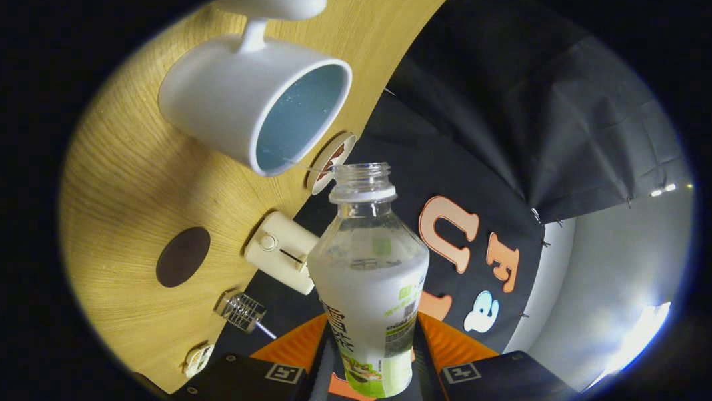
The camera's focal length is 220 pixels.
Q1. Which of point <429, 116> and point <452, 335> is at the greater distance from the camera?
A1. Point <429, 116>.

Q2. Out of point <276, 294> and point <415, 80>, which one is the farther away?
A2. Point <415, 80>.

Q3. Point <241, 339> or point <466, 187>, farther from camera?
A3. Point <466, 187>.

